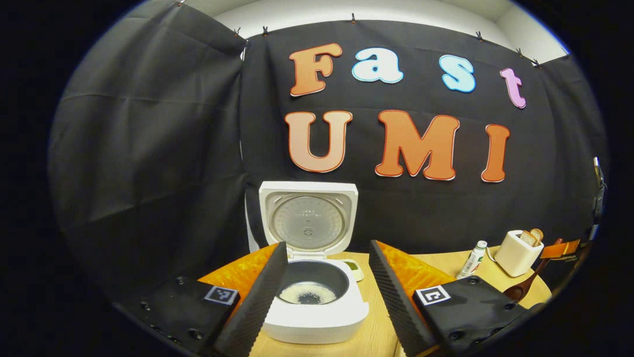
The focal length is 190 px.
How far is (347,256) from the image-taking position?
746 mm

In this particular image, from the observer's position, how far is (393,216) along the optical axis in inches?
29.42

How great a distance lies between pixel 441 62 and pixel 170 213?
1333mm

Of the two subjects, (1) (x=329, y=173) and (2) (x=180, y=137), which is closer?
(2) (x=180, y=137)

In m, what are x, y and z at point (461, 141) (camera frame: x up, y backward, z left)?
(0.159, -0.577, -0.580)

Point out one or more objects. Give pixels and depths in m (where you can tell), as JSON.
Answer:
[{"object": "spoon", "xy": [524, 287]}, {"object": "little white rice", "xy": [306, 289], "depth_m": 0.478}, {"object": "white rice cooker", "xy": [315, 319]}]

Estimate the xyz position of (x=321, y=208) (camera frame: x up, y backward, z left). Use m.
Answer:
(-0.084, -0.460, -0.011)

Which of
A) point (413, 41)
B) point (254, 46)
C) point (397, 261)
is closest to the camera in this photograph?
point (397, 261)

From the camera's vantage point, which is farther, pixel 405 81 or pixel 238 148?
pixel 238 148

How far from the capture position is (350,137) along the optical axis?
2.535 ft

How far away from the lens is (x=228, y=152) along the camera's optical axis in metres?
0.892

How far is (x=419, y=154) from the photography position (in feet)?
2.147

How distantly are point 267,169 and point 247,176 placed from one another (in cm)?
14.7

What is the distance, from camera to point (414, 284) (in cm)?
7.7

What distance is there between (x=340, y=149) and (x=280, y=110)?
0.398 meters

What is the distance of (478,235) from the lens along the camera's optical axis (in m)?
0.612

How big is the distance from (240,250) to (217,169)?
0.564 meters

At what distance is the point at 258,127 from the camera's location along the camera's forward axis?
0.959 metres
